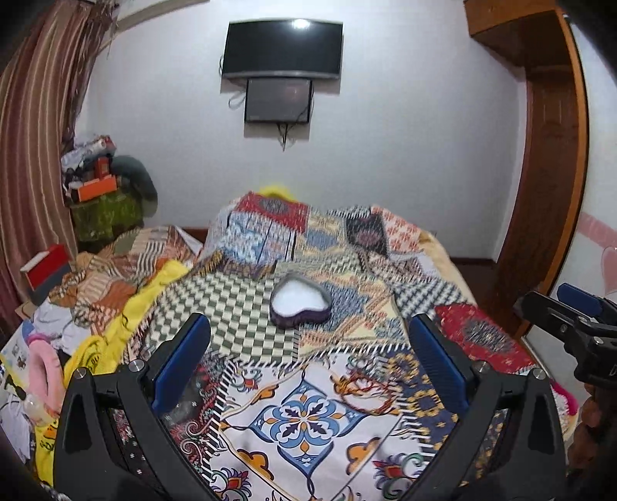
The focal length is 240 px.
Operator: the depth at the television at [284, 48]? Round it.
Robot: 106 cm.
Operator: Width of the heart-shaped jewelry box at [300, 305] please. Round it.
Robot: 10 cm.
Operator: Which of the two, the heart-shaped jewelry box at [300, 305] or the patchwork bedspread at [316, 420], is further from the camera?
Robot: The heart-shaped jewelry box.
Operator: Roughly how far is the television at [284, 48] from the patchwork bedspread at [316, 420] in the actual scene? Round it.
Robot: 165 cm.
